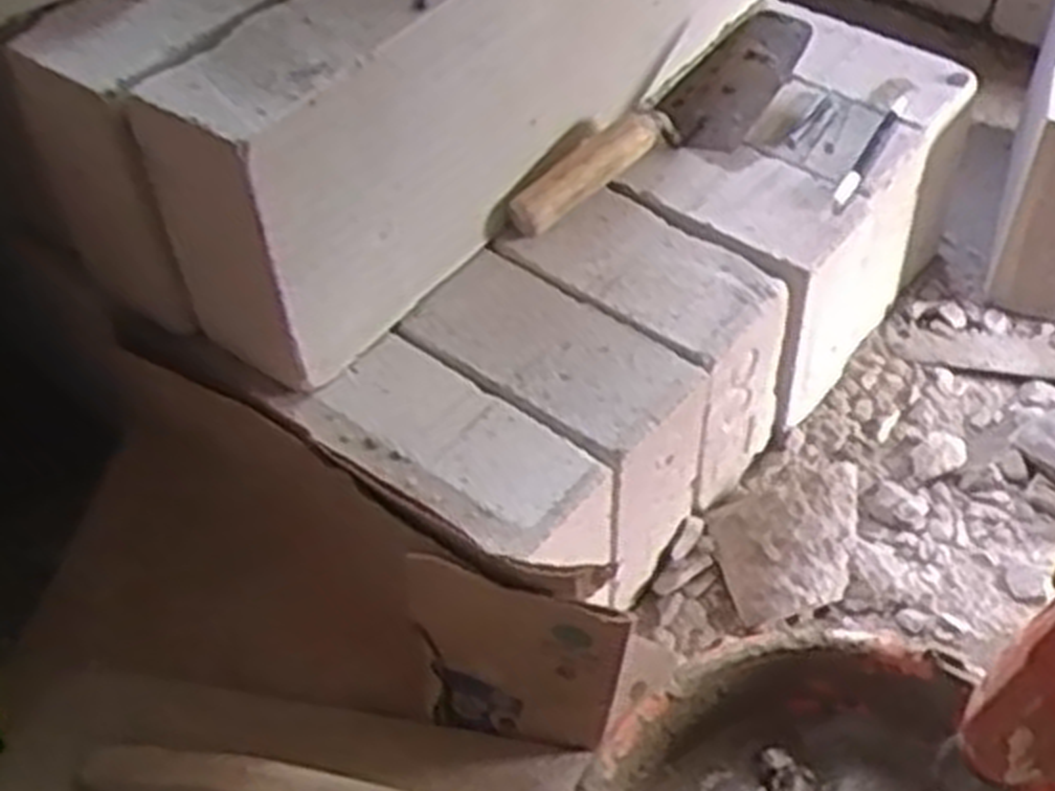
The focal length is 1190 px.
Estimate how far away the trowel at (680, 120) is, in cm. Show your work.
Endpoints: (516, 236), (809, 24)
True size ≈ 27.9 cm
Apparent size = sqrt((809 - 516)^2 + (236 - 24)^2) = 362 px
Distance = focal length * true size / apparent size = 1190 * 27.9 / 362 = 91.7 cm
